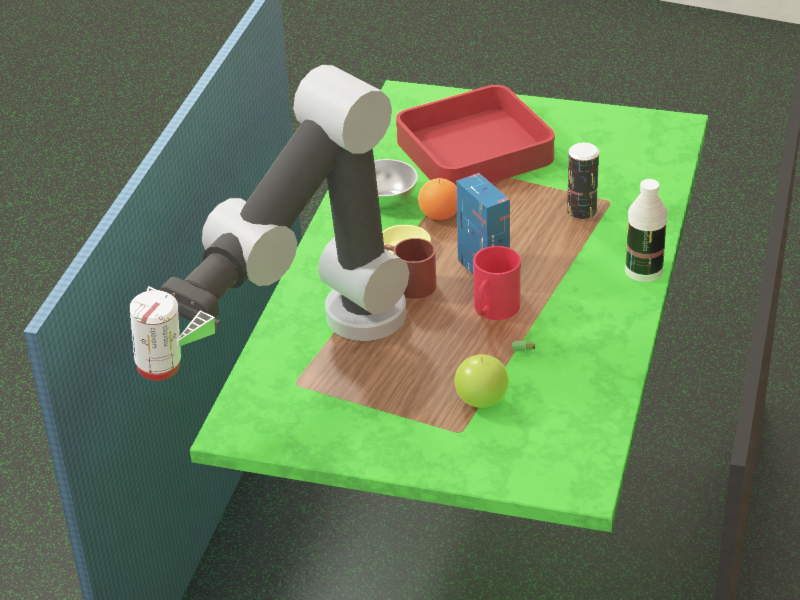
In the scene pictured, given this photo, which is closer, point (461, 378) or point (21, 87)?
point (461, 378)

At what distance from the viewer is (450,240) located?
2.964 metres

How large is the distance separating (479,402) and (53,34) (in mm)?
2920

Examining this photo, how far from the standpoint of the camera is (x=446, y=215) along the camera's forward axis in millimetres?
2986

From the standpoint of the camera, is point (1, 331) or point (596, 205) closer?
point (596, 205)

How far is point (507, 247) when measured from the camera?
9.126 ft

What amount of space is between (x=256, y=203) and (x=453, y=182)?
23.36 inches

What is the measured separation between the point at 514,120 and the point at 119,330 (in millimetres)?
923

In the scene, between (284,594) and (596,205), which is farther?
(284,594)

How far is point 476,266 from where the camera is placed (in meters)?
2.744

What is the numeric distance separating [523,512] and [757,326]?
0.448 meters

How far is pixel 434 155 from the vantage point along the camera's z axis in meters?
3.175

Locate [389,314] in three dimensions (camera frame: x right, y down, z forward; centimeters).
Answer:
(-1.7, 2.4, 274.9)

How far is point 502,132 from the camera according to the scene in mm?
3229

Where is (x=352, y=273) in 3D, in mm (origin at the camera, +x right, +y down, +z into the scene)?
(-76, -42, 2693)

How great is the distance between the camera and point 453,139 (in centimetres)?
321.6

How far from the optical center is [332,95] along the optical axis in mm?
2488
